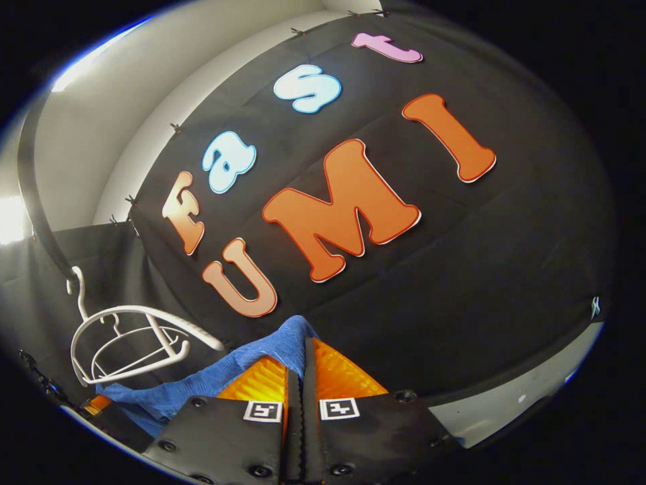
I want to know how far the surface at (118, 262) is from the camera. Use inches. 27.8 inches
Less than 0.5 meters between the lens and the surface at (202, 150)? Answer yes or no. no
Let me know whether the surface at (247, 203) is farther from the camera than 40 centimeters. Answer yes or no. yes
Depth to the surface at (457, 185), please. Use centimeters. 47.5 centimeters
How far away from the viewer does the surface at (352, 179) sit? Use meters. 0.555 meters
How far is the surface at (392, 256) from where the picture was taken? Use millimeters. 581 millimeters
